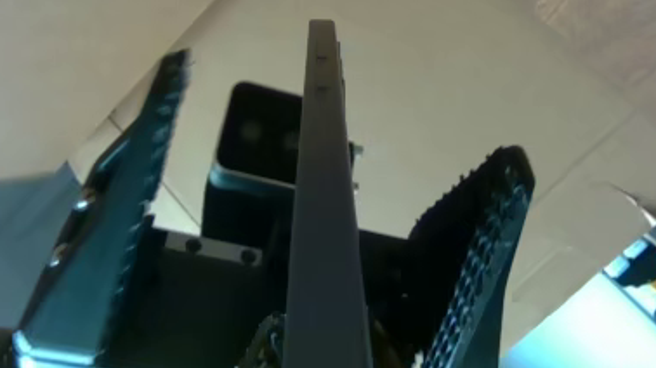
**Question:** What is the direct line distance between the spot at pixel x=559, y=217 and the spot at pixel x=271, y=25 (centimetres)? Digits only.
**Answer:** 58.5

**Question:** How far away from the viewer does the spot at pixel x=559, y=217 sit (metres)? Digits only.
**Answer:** 0.909

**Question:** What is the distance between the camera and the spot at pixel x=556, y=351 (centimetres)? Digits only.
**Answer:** 325.6

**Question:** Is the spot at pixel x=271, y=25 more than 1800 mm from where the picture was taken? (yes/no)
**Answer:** No.

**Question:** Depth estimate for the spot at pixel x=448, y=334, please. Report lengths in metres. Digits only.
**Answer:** 0.165

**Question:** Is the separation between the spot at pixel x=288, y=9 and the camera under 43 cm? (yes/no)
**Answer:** No.

